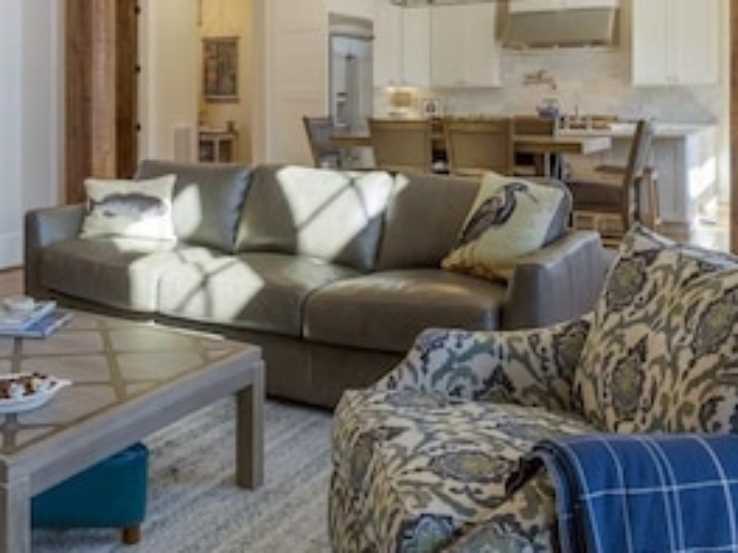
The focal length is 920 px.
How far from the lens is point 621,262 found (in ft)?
7.30

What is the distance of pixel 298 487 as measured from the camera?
2839 millimetres

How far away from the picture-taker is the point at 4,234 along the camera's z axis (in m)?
5.91

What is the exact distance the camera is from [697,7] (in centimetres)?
880

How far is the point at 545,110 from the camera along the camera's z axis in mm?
9191

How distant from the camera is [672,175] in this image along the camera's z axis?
28.6 feet

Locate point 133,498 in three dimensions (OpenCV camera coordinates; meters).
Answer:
(-0.61, 0.57, 2.37)

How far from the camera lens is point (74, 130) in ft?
19.0

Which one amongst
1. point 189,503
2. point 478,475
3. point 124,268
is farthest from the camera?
point 124,268

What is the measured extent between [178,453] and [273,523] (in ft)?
1.87

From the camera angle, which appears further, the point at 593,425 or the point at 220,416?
the point at 220,416

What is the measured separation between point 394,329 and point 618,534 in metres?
1.89

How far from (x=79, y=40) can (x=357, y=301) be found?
3.34 m

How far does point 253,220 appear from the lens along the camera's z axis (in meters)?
4.32

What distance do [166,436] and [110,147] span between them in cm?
330

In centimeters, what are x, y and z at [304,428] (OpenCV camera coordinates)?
(-25, 53, 337)

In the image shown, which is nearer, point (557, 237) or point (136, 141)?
point (557, 237)

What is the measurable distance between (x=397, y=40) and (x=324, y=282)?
641cm

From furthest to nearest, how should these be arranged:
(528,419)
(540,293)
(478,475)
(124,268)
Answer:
(124,268)
(540,293)
(528,419)
(478,475)

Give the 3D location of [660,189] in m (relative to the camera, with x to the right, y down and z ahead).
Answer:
(2.53, -0.82, 8.80)

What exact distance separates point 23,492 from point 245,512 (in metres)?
0.89

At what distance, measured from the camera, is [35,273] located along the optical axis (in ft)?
13.9

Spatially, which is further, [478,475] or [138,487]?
[138,487]
